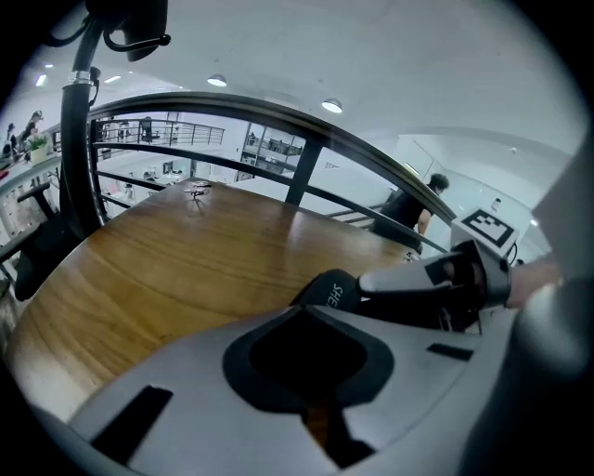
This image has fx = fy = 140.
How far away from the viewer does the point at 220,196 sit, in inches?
Approximately 12.8 in.

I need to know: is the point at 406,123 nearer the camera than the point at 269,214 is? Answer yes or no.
No.

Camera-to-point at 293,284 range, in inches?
Approximately 7.7 in.

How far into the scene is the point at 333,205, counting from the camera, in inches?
Approximately 85.9 in.

